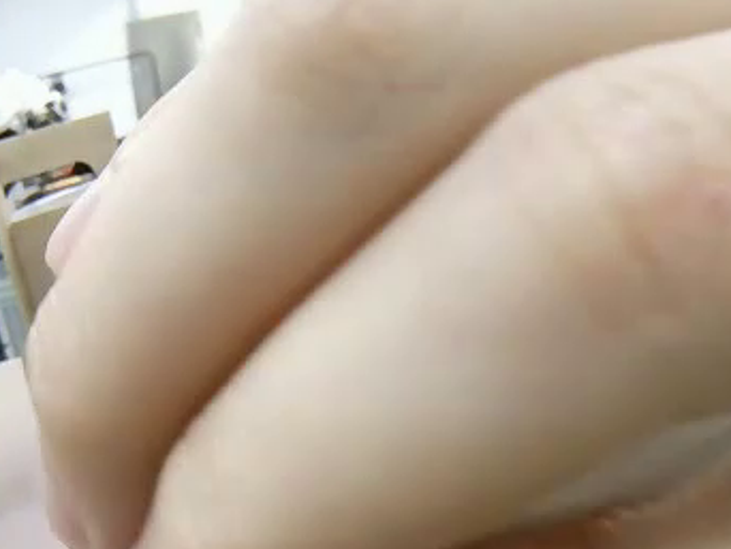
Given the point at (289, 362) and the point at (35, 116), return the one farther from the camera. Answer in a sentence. Of the point at (289, 362) and the point at (35, 116), the one sitting further away is the point at (35, 116).
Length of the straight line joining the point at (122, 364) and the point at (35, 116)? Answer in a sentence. The point at (35, 116) lies at a distance from the point at (122, 364) of about 2191 millimeters.
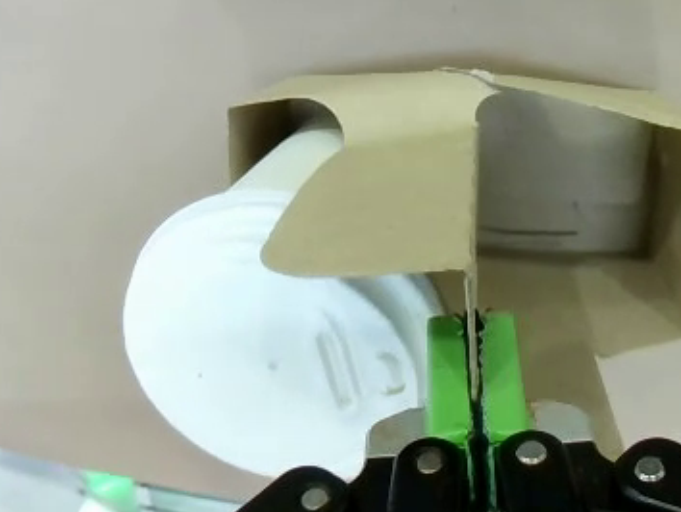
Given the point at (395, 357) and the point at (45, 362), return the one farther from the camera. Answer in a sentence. Of the point at (395, 357) and the point at (45, 362), the one sitting further away is the point at (45, 362).
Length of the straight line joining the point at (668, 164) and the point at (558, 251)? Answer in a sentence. The point at (558, 251) lies at a distance from the point at (668, 164) of about 70 millimeters.
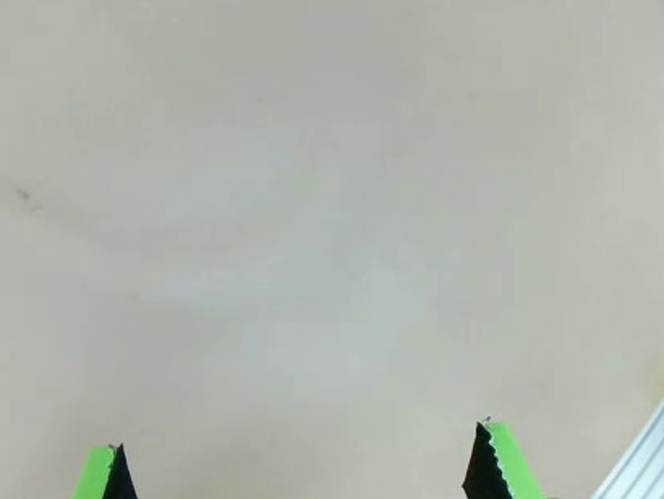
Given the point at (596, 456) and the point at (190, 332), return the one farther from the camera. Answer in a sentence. Of the point at (596, 456) and the point at (190, 332), the one sitting further away is the point at (596, 456).
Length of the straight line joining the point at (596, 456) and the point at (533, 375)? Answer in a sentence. The point at (533, 375) lies at a distance from the point at (596, 456) of about 96 millimeters.
